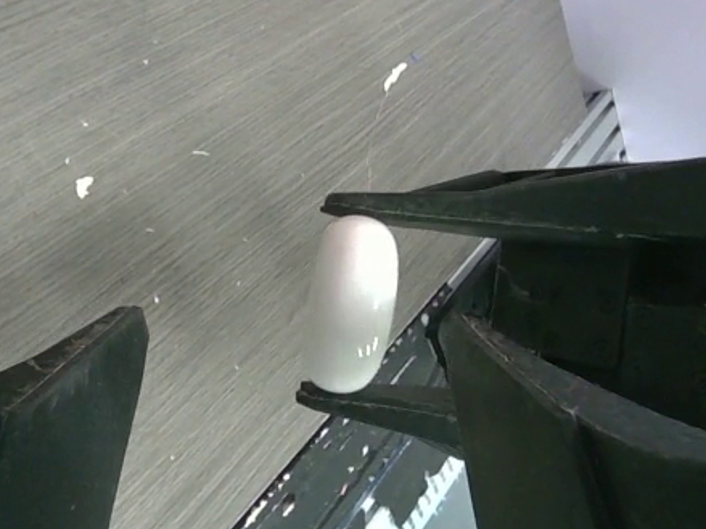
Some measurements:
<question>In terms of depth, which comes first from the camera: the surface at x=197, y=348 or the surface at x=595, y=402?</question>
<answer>It's the surface at x=595, y=402.</answer>
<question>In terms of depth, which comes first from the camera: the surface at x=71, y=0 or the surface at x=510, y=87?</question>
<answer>It's the surface at x=71, y=0.</answer>
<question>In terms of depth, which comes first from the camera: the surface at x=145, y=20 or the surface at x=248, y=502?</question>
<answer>It's the surface at x=145, y=20.</answer>
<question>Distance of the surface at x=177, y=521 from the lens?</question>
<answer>It's roughly 303 millimetres from the lens.</answer>
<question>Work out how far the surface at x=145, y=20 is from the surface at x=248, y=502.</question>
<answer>~251 millimetres</answer>
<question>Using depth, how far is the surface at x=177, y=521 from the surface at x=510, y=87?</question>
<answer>~425 millimetres</answer>
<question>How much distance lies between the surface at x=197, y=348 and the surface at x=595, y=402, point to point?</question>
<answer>That's roughly 245 millimetres.</answer>
